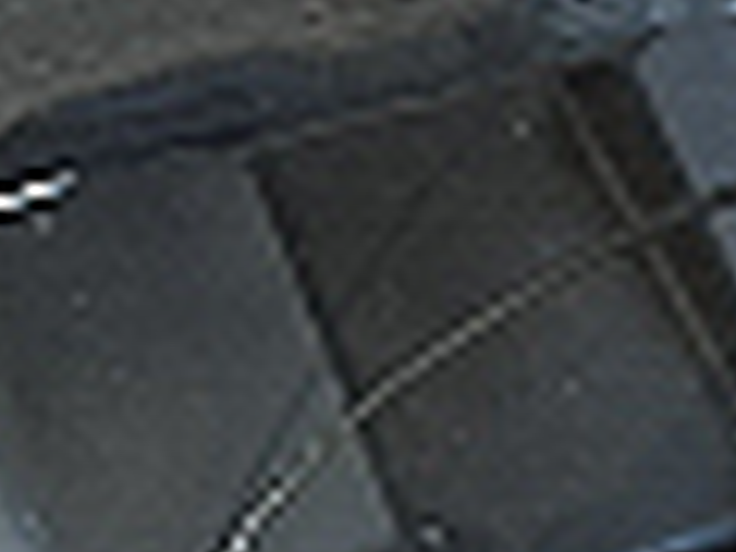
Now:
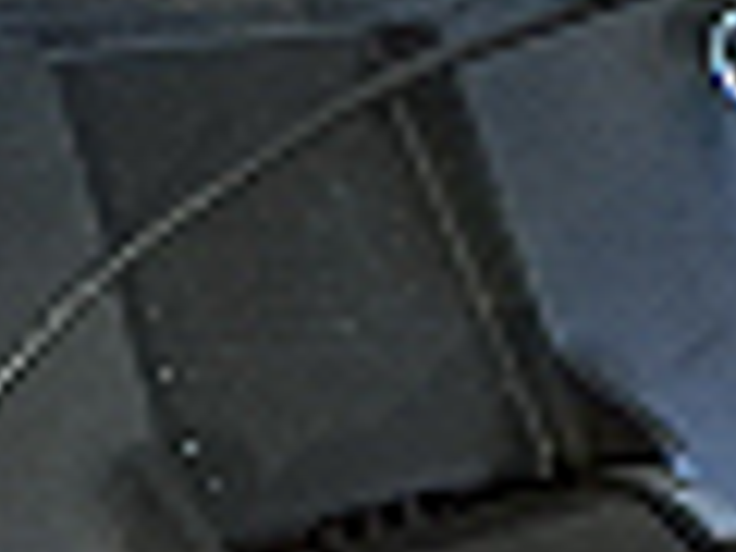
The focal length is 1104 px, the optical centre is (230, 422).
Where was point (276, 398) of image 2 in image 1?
[508, 477]
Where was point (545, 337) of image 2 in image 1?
out of view
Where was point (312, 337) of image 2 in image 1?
[537, 408]
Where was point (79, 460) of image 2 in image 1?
out of view
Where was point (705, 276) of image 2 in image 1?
out of view
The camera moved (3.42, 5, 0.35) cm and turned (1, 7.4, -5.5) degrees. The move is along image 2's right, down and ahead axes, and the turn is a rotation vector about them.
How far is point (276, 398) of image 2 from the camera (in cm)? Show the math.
Match in image 1: (508, 477)
Lens distortion: small
With the camera's turn undone = (508, 477) rotated by (-1, -7.4, 5.5) degrees = (354, 514)
Parallax in y = 514 - 398 = 116 px
Pixels from centre = 514 - 422 = 92 px
Depth = (focal length * move down - pixels from centre * move ahead) / parallax = (1104 * 5 - 92 * 0.35) / 116 = (5520 - 32.2) / 116 = 5487.8 / 116 = 47.3 cm
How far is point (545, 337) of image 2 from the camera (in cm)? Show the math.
Match in image 1: out of view, so can't triangulate
Depth by eye: about 49.8 cm
